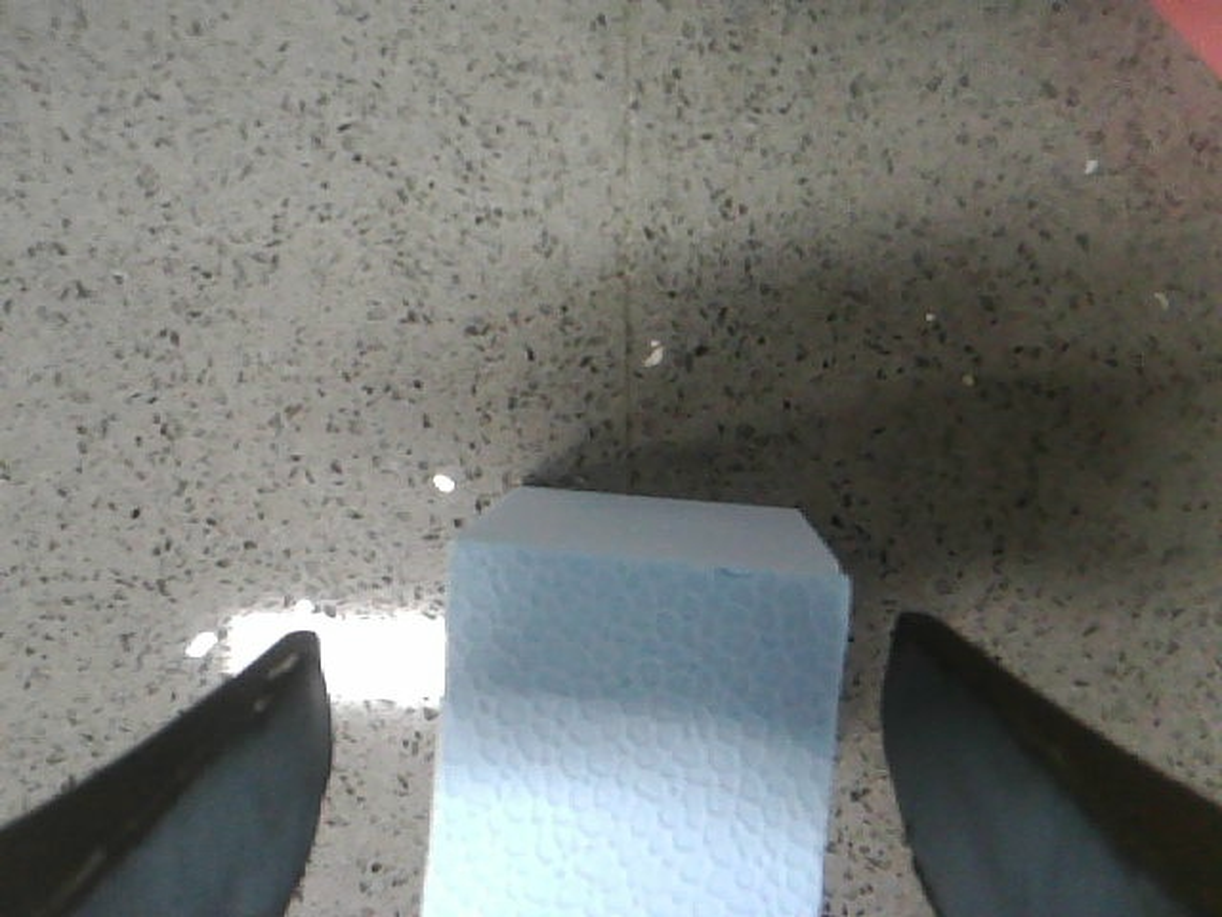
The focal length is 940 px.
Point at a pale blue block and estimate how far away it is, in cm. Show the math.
Position in the image: (642, 669)
Opposite edges: (445, 699), (834, 731)
Size in the image = √((834 − 445)² + (731 − 699)²) = 390 px
Actual size ≈ 5.8 cm
Depth = focal length × actual size / size in the image = 940 × 5.8 / 390 = 14.0 cm
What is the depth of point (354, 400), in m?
0.203
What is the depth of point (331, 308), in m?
0.202
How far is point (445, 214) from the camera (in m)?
0.198
